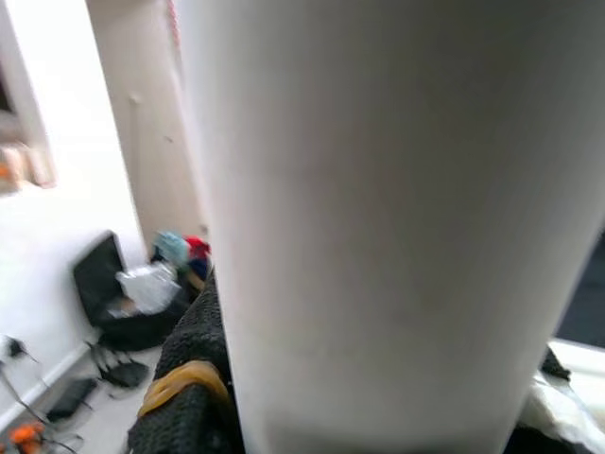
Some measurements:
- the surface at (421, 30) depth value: 0.033 m.
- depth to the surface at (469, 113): 0.035 m.
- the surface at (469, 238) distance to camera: 0.042 m.
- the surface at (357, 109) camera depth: 0.038 m.
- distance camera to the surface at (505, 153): 0.037 m.
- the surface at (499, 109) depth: 0.035 m.
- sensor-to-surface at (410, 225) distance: 0.042 m.
